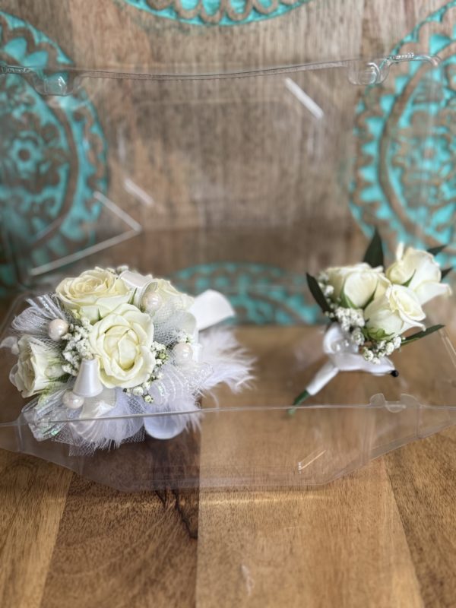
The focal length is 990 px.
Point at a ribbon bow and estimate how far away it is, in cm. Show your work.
Location: (343, 360)
Edges: (317, 372), (389, 359)
Size in pixels = √((389 − 317)² + (372 − 359)²) = 73 px
Physical size ≈ 4.0 cm
Distance = focal length × physical size / size in pixels = 990 × 4.0 / 73 = 54.2 cm
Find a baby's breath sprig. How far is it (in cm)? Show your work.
Location: (153, 375)
Edges: (140, 396), (165, 346)
Size in pixels = √((165 − 140)² + (396 − 346)²) = 56 px
Physical size ≈ 2.7 cm
Distance = focal length × physical size / size in pixels = 990 × 2.7 / 56 = 47.7 cm
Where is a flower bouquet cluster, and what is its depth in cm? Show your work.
Location: (374, 310)
Edges: (295, 404), (435, 248)
Size in pixels = √((435 − 295)² + (404 − 248)²) = 210 px
Physical size ≈ 11.1 cm
Distance = focal length × physical size / size in pixels = 990 × 11.1 / 210 = 52.3 cm
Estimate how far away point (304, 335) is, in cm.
63.2
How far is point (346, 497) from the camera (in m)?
0.495
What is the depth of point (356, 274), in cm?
52.5
